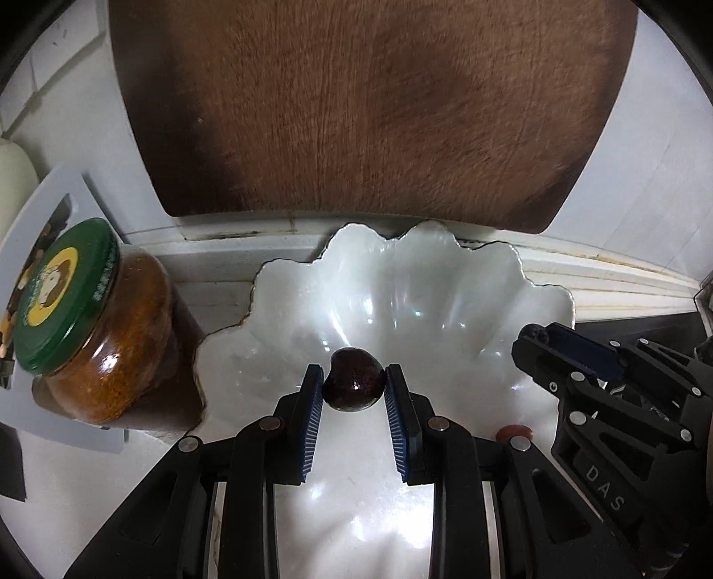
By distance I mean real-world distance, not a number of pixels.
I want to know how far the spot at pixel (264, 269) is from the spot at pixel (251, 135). About 7.8 centimeters.
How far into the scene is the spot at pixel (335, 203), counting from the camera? About 15.0 centimeters.
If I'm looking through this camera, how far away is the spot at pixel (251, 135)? About 11.0 centimeters.
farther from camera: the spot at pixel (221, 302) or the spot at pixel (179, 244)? The spot at pixel (221, 302).
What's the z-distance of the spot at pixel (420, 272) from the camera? About 20.3 centimeters.
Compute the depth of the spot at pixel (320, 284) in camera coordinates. About 18.0 centimeters.
